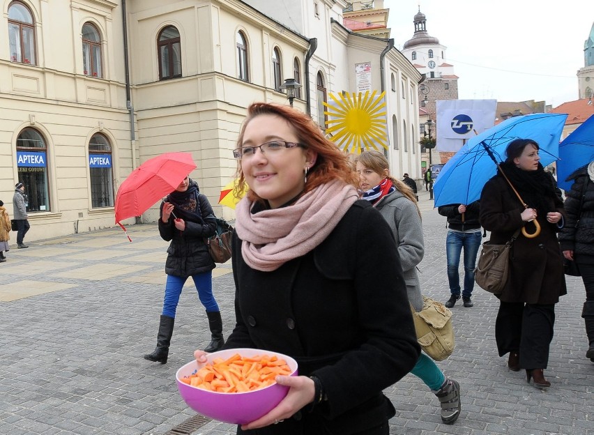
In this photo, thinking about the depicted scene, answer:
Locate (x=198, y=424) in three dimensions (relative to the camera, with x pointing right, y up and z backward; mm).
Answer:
(-744, -1559, -4242)

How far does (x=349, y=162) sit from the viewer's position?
2027 mm

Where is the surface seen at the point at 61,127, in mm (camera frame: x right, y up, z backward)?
(-8191, 3119, -19578)

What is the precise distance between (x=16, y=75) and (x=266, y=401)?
19.4 meters

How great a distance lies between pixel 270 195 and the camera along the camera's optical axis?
184 cm

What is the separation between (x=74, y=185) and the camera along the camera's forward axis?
19984 mm

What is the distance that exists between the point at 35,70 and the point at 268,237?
19.5m

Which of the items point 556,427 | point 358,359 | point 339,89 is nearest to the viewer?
point 358,359

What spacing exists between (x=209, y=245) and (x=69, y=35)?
17.0 metres

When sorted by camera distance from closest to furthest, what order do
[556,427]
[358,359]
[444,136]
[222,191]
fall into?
[358,359] < [556,427] < [222,191] < [444,136]

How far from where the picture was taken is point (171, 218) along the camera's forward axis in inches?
233

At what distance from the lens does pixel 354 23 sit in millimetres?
45500

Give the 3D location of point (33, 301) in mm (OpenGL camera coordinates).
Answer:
(-4322, -1376, -9211)

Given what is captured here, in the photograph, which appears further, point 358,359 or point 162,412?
point 162,412

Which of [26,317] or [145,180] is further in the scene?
[26,317]

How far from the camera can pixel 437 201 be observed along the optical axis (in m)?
5.99

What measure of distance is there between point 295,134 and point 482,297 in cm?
727

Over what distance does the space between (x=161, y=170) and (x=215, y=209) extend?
16.8m

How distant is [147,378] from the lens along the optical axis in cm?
534

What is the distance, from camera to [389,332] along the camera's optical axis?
1.70 meters

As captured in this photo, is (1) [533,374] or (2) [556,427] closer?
(2) [556,427]

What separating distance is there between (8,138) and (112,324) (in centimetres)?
1275

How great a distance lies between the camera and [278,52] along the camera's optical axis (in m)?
27.3
